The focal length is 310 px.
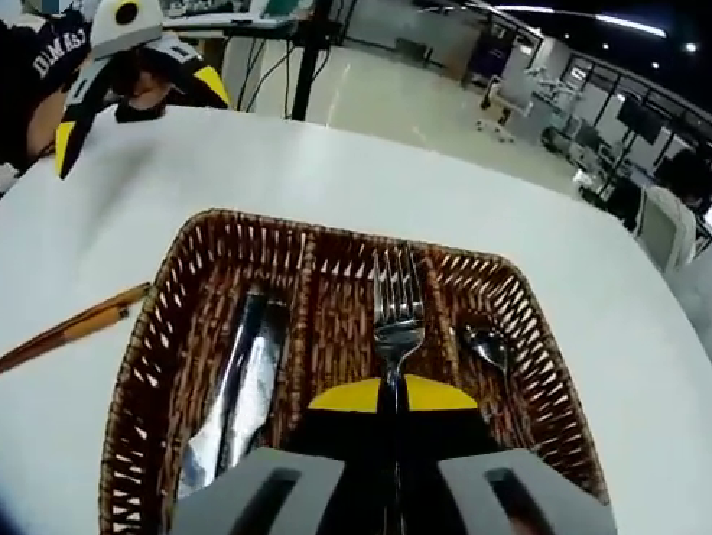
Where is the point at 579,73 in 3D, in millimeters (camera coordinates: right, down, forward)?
(4038, -3527, 3628)

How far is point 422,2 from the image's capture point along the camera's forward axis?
12.165 ft

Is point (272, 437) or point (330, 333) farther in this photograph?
point (330, 333)

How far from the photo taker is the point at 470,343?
8.32 inches

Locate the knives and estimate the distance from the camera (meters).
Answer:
[240, 404], 0.154 meters

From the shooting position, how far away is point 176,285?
169 mm

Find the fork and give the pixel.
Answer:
(397, 302)

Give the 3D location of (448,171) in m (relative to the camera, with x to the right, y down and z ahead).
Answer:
(0.142, -0.149, 0.443)

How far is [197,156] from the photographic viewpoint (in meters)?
0.320

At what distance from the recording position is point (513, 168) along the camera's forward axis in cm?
290.4

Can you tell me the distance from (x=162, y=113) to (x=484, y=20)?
19.217 ft

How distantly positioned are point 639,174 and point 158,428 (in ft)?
15.595

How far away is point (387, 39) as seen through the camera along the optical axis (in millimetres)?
4236

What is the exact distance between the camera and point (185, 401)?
5.73 inches

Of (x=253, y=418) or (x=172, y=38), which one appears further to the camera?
(x=172, y=38)

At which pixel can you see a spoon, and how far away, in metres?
[487, 343], 0.212 metres

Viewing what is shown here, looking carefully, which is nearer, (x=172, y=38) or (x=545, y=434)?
(x=545, y=434)

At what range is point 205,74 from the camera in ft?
0.671

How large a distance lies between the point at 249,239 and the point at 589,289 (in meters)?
0.399

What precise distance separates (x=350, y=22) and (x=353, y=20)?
2.38 inches

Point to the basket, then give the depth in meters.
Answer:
(142, 382), 0.121 meters
